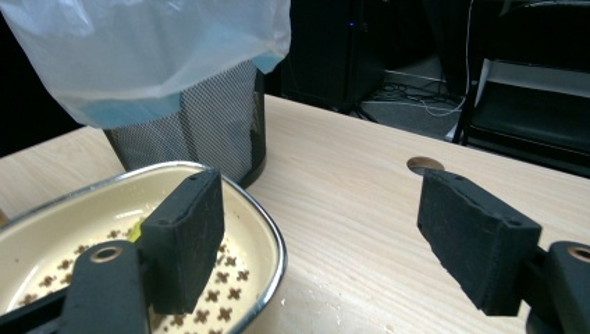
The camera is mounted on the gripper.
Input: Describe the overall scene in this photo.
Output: Two dark gripper fingers reach over a pale wooden table, with a cream basin under the left one. Behind the basin stands a mesh bin with a plastic liner. A black chair and some loose cables are visible in the dark background.
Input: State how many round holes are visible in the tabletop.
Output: There is one round hole in the tabletop.
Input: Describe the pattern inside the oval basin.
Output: It has rows of small brown cross-shaped or flower-like marks on a cream background.
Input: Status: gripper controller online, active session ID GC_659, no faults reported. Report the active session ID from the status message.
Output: GC_659
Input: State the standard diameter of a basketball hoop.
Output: 18 inches (about 46 cm)
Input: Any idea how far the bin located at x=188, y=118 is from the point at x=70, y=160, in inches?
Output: Around 11.6 inches
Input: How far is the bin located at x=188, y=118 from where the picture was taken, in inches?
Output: Around 11.6 inches
